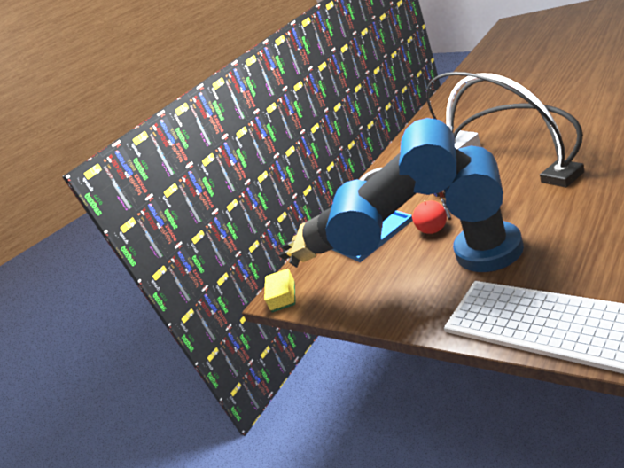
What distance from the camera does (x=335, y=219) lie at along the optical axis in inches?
38.65

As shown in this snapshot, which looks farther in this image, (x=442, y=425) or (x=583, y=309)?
(x=442, y=425)

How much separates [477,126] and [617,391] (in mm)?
981

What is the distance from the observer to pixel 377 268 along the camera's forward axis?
1.210 m

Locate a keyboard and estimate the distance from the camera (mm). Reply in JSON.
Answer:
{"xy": [555, 325], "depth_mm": 874}

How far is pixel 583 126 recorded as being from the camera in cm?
137.9

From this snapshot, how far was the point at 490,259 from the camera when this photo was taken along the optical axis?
3.422ft

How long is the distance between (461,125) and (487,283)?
53.7 cm

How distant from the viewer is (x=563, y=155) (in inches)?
46.34

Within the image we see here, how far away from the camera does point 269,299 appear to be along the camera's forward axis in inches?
47.16

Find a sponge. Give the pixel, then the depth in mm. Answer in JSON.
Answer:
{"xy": [279, 291], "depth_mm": 1203}

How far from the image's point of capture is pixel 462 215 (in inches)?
39.83

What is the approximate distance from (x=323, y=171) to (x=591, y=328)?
1.302 metres

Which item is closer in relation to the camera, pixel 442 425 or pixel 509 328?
pixel 509 328

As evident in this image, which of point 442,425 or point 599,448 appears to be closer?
point 599,448

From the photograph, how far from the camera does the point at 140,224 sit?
57.01 inches

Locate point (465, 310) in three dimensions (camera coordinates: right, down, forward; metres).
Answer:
(0.275, 0.137, 0.979)

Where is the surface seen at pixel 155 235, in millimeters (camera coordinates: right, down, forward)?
(-421, 4, 1485)

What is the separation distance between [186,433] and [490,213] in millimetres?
1370
